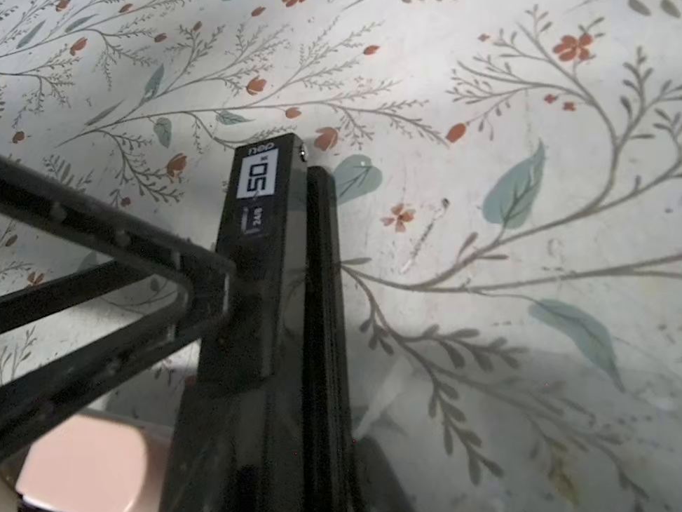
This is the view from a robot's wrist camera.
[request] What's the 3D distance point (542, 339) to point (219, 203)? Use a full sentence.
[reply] A string stretched from point (542, 339) to point (219, 203) would measure 13.1 cm.
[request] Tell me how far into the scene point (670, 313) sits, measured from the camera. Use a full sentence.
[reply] Point (670, 313) sits 13.4 cm from the camera.
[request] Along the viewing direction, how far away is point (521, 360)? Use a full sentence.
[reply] The camera sees point (521, 360) at a depth of 14.0 cm.
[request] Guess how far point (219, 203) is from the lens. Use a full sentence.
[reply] From the lens, point (219, 203) is about 20.0 cm away.
